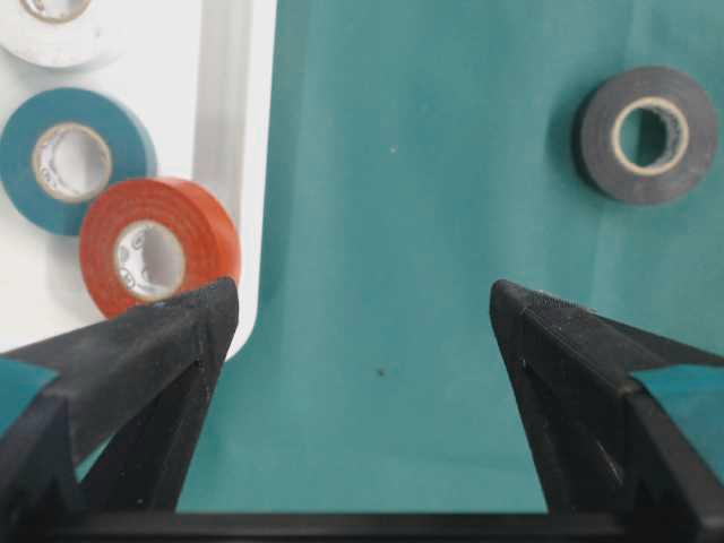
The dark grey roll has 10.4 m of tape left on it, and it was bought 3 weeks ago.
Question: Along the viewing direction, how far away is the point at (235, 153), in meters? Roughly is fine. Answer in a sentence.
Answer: In camera coordinates, the point at (235, 153) has a depth of 0.35 meters.

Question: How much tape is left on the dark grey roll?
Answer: 10.4 m

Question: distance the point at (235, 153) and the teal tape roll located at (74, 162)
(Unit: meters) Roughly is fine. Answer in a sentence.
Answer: Measured point to point, the point at (235, 153) and the teal tape roll located at (74, 162) are 0.08 meters apart.

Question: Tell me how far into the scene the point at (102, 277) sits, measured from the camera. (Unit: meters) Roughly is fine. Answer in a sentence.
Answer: The camera sees the point at (102, 277) at a depth of 0.33 meters.

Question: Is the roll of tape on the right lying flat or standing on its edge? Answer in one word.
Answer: Flat

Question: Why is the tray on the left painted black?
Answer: The tray on the left is white, not black.

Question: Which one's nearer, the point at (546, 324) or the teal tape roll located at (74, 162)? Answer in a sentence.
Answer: Of the point at (546, 324) and the teal tape roll located at (74, 162), the lower depth value goes to the point at (546, 324).

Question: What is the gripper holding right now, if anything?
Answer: Nothing

